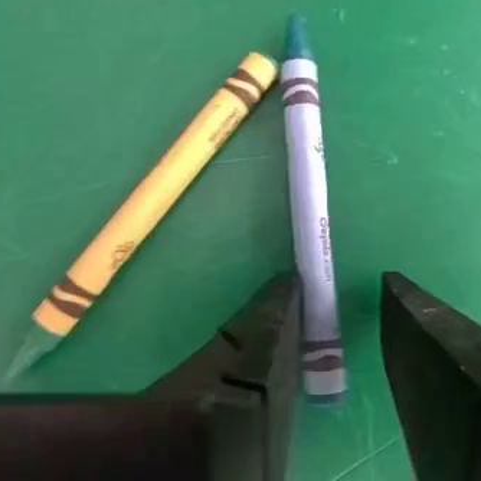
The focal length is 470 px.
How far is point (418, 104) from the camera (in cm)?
11.8
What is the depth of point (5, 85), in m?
0.109
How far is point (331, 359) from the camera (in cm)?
10.0
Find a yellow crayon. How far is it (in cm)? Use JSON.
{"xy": [141, 212], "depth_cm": 10.2}
